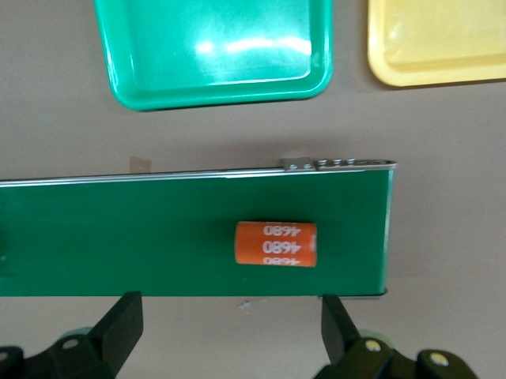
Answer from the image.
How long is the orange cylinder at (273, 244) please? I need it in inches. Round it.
3 inches.
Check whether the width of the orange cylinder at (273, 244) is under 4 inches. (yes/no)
Yes.
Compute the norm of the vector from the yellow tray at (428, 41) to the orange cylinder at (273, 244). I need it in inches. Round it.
11 inches.
